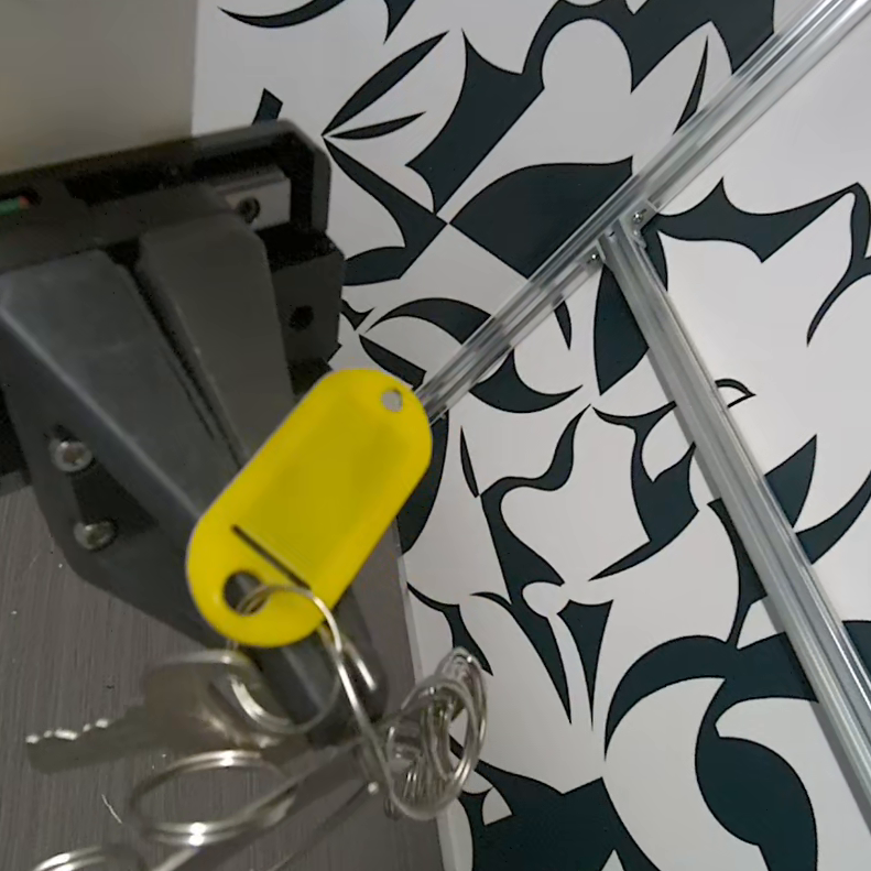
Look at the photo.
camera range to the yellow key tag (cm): 10.9
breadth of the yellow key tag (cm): 2.2
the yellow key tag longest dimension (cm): 4.8
